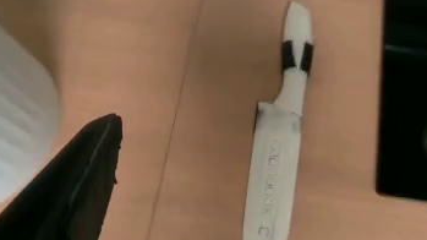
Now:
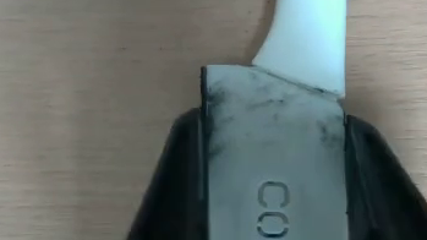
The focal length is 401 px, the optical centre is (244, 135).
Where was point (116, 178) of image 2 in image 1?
[221, 115]
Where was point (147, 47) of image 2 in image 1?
[242, 71]
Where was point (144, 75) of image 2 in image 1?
[239, 81]
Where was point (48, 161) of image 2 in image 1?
[197, 103]
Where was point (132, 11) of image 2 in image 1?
[239, 57]
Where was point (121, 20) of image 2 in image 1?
[234, 59]
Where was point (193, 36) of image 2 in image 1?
[260, 70]
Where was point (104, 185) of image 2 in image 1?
[216, 117]
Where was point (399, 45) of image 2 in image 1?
[338, 90]
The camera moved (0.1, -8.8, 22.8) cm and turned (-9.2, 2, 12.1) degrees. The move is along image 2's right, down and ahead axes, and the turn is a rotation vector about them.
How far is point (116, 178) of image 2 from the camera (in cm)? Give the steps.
Same point in image 1: (221, 115)
Lens distortion: small
With the camera's turn undone = (221, 115) rotated by (9.2, -2, -12.1) degrees = (196, 57)
Shift in y = 57 − 178 = -121 px
Pixels from centre = 57 − 135 = -78 px
Depth = (focal length × move down − pixels from centre × move ahead) / shift = (401 × (-8.8) − (-78) × 22.8) / (-121) = (-3528.8 − (-1778.4)) / (-121) = -1750.4 / (-121) = 14.5 cm
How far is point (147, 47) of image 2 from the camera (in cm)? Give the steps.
Same point in image 1: (242, 71)
Lens distortion: small
With the camera's turn undone = (242, 71) rotated by (9.2, -2, -12.1) degrees = (207, 6)
Shift in x = 207 − 147 = 60 px
Pixels from centre = 207 − 244 = -37 px
Depth = (focal length × move right − pixels from centre × move ahead) / shift = (401 × 0.1 − (-37) × 22.8) / 60 = (40.1 − (-843.6)) / 60 = 883.7 / 60 = 14.7 cm
